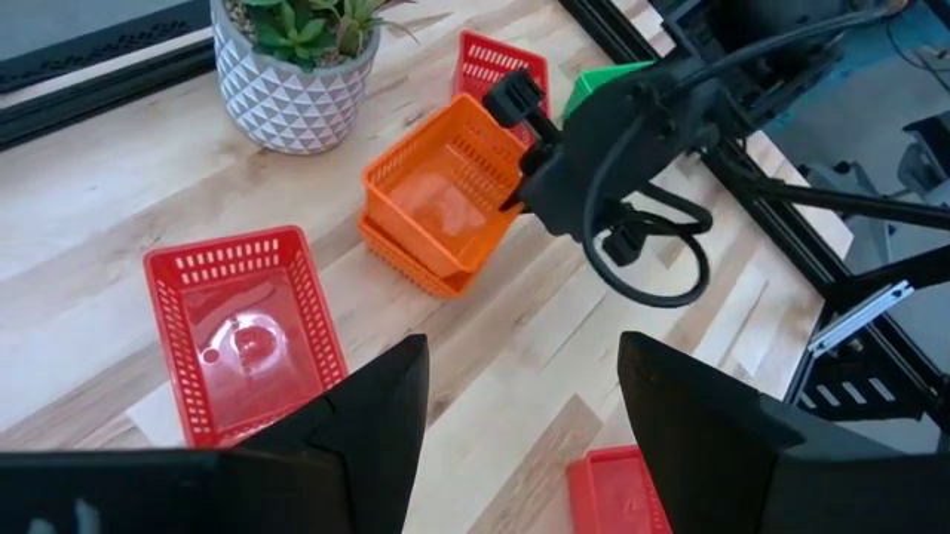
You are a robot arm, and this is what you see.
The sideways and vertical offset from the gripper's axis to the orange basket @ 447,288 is 4.1cm left and 11.2cm down.
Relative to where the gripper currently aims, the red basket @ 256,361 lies 19.8cm left and 15.2cm down.
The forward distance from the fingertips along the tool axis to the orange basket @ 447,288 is 31.9cm.
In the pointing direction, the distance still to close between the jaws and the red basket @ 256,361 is 25.5cm.
